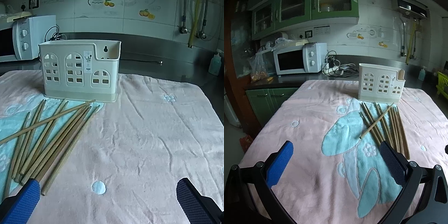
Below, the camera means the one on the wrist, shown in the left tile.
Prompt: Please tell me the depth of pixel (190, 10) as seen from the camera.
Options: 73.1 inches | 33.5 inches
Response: 33.5 inches

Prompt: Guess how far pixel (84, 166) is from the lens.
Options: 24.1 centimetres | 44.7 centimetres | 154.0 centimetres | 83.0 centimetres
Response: 24.1 centimetres

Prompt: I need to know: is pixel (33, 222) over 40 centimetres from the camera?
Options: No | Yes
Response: No

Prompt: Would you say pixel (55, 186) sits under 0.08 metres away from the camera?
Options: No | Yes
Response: No

